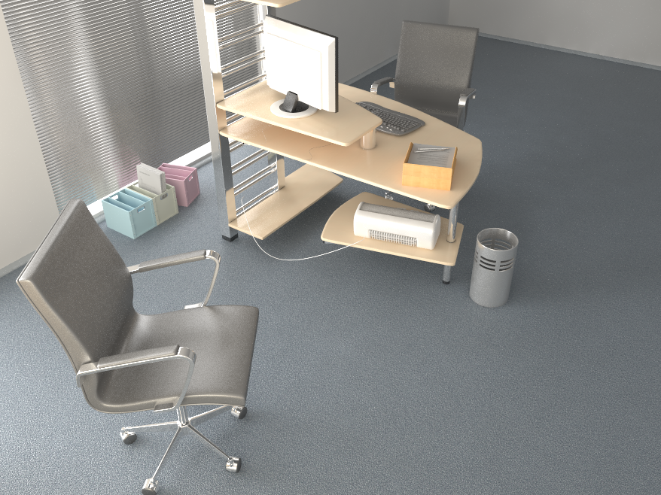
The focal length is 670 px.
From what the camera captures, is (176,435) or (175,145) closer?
(176,435)

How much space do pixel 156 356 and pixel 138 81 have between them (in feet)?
8.55

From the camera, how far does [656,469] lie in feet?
8.79

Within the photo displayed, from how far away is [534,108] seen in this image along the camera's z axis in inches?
222

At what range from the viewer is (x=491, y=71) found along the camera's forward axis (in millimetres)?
6388

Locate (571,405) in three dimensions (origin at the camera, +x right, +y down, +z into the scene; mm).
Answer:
(1070, 702, 2960)

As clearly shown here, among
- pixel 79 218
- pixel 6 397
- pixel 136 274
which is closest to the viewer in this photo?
pixel 79 218

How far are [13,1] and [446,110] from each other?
2.55m

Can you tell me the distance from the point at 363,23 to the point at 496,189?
93.4 inches

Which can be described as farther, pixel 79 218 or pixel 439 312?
pixel 439 312

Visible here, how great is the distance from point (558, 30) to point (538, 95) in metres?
1.35

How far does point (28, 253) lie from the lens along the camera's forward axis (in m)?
3.90

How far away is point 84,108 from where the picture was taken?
3972 mm

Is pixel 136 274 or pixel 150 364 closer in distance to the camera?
pixel 150 364

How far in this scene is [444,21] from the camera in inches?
290

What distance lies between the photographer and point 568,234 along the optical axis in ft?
13.4

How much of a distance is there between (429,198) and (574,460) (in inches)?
49.6

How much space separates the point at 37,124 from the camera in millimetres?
3749

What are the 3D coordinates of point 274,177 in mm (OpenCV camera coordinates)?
(-355, -442, 4235)

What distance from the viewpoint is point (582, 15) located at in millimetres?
6579

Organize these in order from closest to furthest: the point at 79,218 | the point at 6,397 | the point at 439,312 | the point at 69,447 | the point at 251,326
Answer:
the point at 79,218 → the point at 251,326 → the point at 69,447 → the point at 6,397 → the point at 439,312

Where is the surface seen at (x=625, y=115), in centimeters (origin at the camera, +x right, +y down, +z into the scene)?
(247, -110, 552)

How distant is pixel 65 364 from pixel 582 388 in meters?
2.42
